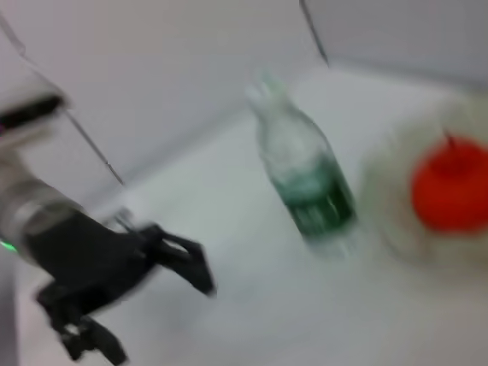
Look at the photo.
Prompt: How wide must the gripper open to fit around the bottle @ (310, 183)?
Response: 2.3 in

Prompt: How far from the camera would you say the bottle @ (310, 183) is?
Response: 17.2 in

